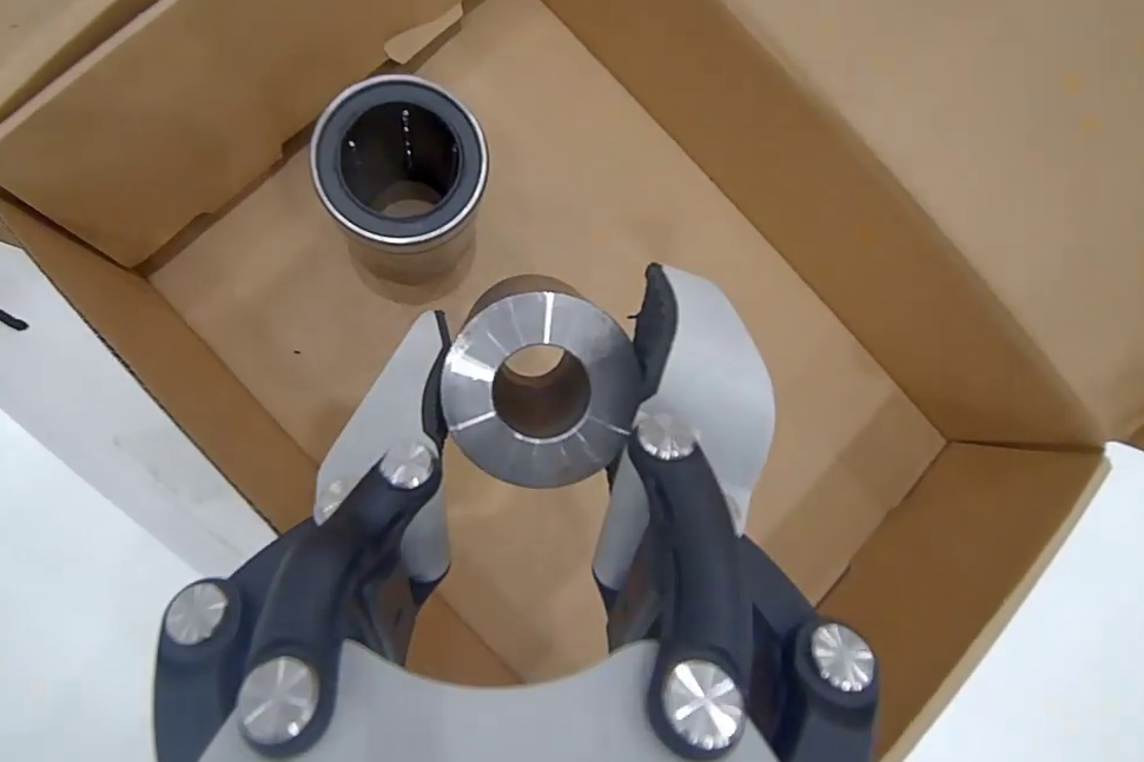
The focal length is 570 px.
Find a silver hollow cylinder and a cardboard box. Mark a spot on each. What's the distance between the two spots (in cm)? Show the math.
Silver hollow cylinder: pixel (396, 150), depth ≈ 18.7 cm
Cardboard box: pixel (804, 38), depth ≈ 16.8 cm
Difference across the image ≈ 13.2 cm
Depth difference = 18.7 - 16.8 = 1.9 cm
Straight-line distance = sqrt(difference across the image^2 + depth difference^2) = sqrt(13.2^2 + 1.9^2) = 13.3 cm
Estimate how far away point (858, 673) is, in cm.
6.4
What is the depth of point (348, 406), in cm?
21.9
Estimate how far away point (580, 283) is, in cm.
22.9
